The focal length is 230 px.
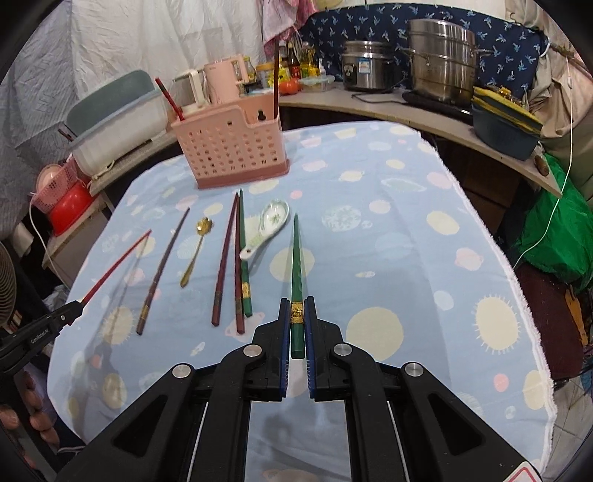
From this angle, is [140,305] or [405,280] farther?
[140,305]

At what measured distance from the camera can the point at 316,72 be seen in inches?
38.67

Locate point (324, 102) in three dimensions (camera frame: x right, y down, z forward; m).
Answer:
(0.097, -0.541, 0.720)

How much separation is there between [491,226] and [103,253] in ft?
3.750

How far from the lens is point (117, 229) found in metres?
0.393

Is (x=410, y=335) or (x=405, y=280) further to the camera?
(x=405, y=280)

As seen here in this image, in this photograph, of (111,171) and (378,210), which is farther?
(111,171)

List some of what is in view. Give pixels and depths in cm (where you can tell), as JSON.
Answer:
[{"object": "green chopstick", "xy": [295, 267]}, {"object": "pink holder", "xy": [230, 148], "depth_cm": 35.3}, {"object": "china spoon", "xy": [269, 226], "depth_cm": 30.8}]

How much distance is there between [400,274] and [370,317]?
0.194 feet

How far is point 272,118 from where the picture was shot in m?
0.365

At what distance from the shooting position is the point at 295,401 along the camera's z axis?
158 millimetres

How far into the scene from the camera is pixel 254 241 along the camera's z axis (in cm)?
27.1

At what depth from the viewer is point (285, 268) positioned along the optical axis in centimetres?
26.0

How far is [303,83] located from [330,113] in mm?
271

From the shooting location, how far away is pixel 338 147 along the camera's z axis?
1.423 ft

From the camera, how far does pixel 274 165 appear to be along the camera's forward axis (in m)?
0.388

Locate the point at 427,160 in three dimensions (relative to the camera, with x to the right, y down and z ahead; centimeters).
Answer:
(24.6, -17.0, 36.5)

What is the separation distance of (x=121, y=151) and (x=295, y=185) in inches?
27.54
